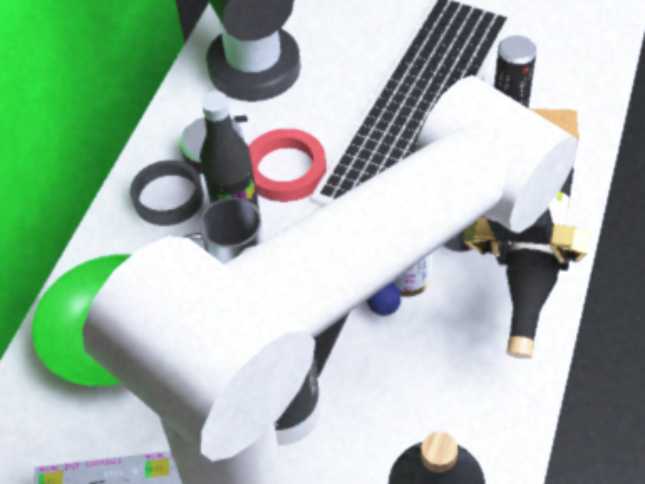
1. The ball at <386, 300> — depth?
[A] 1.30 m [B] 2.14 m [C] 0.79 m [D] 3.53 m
A
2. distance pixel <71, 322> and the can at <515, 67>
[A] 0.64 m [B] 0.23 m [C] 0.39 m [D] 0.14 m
A
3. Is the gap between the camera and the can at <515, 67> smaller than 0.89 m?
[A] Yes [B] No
B
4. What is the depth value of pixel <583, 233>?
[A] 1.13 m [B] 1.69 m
A
